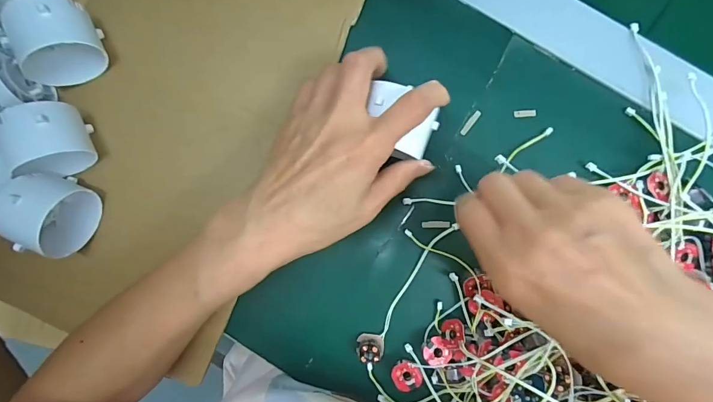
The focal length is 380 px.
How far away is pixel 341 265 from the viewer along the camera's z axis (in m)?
0.274

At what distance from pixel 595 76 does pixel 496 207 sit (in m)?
0.147

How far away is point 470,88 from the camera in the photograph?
10.74 inches

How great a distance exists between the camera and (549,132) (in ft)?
0.885

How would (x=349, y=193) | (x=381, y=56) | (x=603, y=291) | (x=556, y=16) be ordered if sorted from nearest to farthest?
1. (x=603, y=291)
2. (x=349, y=193)
3. (x=381, y=56)
4. (x=556, y=16)

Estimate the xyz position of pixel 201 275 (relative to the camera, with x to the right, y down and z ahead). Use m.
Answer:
(-0.087, 0.042, 0.209)

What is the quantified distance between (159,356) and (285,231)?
4.48 inches

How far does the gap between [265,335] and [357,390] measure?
7.8cm

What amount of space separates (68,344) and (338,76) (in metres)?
0.235

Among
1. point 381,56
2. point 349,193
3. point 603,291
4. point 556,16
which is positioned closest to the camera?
point 603,291

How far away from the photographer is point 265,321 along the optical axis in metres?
0.274

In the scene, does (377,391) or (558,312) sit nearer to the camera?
(558,312)

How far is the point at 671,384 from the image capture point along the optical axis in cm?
15.1

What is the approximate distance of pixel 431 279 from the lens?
10.89 inches

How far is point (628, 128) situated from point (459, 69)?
0.393 feet

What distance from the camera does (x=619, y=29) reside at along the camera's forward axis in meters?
0.270

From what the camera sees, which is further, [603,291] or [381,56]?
[381,56]

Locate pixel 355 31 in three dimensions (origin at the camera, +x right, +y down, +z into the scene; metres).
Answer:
(-0.001, -0.118, 0.266)

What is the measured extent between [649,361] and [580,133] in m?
0.166

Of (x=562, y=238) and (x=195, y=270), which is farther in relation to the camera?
(x=195, y=270)

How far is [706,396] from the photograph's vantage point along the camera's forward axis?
0.478ft

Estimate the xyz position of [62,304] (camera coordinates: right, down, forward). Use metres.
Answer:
(-0.255, 0.090, 0.316)

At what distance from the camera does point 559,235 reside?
172 mm
